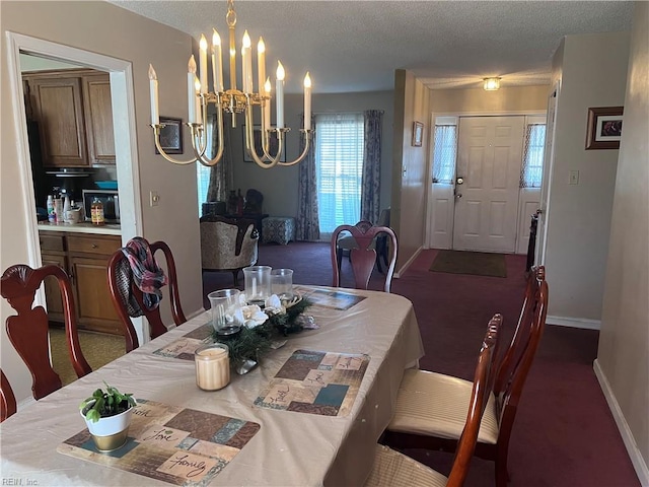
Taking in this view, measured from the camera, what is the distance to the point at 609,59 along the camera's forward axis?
3531 millimetres

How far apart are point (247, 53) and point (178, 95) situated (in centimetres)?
233

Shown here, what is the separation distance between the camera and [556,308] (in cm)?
393

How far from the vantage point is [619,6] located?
9.61 feet

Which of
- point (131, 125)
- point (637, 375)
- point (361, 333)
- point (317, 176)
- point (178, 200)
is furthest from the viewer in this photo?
point (317, 176)

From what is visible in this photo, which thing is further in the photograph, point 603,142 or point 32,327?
point 603,142

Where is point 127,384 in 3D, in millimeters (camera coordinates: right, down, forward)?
(-610, 435, 1412)

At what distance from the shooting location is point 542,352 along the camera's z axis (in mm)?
3328

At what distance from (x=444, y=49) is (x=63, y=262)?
12.0 ft

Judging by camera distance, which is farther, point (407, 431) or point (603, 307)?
point (603, 307)

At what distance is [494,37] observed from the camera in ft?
12.0

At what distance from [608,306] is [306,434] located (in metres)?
2.37

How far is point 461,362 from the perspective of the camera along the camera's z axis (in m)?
3.13

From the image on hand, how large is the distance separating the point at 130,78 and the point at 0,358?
74.6 inches

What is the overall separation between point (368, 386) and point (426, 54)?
3733 mm

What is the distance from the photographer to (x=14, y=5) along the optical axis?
7.58ft

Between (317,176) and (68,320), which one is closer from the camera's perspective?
(68,320)

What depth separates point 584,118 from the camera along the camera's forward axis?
11.9ft

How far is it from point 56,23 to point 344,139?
5166 millimetres

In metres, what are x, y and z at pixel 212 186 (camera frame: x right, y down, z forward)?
(-1.90, -0.97, 7.75)

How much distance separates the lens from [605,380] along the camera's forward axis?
2.74m

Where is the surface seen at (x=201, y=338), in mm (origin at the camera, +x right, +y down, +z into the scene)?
(-479, 369, 1775)

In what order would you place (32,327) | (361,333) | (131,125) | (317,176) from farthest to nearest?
(317,176) > (131,125) > (361,333) > (32,327)
